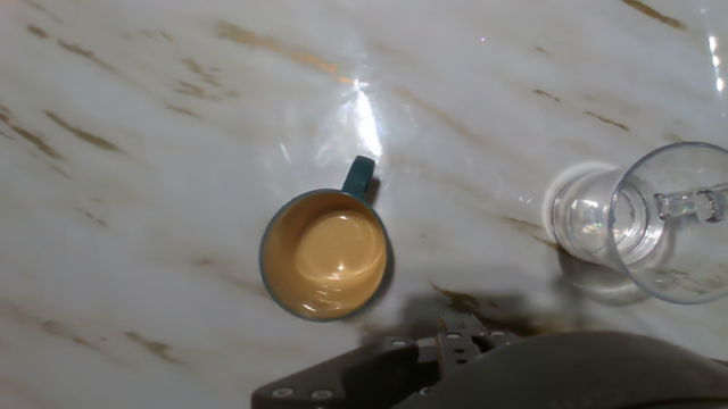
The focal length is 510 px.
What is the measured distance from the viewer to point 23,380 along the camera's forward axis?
0.430 m

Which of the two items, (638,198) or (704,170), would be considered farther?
(638,198)

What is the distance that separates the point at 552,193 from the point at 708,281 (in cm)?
13.2

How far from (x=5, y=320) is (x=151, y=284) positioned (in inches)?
5.04

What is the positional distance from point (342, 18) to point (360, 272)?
0.208 m

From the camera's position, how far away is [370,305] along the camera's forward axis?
16.73 inches

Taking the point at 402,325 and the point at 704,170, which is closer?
the point at 704,170

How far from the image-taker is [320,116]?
0.424 metres

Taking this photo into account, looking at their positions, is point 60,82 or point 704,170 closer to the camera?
point 704,170

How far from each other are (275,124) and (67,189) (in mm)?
181

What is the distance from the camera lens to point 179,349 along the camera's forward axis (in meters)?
0.428

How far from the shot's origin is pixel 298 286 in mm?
384

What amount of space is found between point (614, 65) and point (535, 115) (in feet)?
0.246

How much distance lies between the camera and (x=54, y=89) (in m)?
0.427

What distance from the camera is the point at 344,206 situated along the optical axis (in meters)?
0.412

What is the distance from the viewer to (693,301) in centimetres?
29.8

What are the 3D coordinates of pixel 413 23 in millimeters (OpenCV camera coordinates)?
(34, -150, 421)

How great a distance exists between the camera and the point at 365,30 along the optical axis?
0.422 metres

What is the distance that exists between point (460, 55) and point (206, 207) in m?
0.244

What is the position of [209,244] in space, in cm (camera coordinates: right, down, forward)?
(-13.4, 3.2, 42.7)

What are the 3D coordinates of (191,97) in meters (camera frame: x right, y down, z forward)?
(-0.148, -0.091, 0.426)
